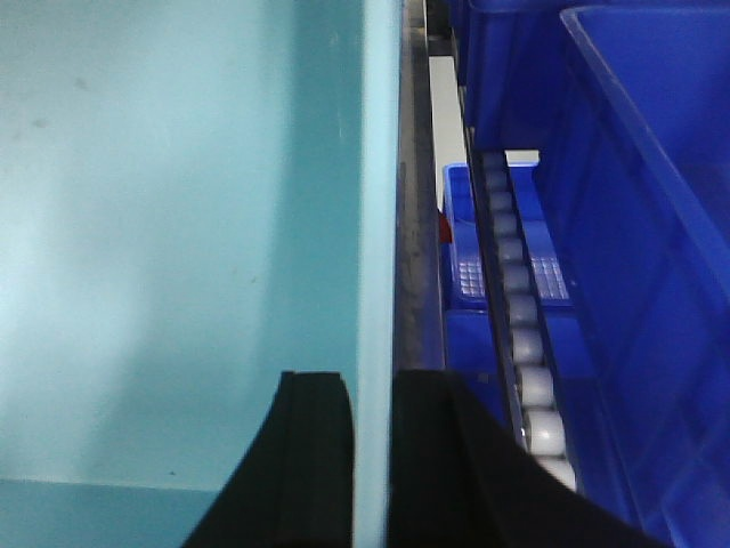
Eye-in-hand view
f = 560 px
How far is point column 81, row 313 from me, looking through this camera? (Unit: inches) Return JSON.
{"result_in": 7.9}
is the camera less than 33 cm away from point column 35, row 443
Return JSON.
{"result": true}
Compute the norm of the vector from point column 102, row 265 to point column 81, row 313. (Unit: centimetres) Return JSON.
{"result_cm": 1.9}
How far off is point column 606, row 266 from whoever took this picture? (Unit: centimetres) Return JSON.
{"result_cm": 41.7}
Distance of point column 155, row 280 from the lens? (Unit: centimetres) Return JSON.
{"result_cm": 20.1}
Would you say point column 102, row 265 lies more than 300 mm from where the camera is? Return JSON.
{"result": false}
